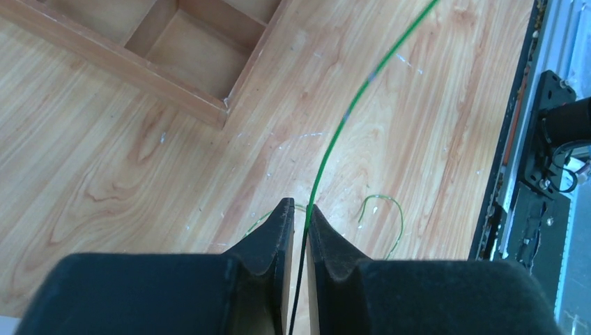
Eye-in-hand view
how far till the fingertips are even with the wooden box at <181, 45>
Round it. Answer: 18 centimeters
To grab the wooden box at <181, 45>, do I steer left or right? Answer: left
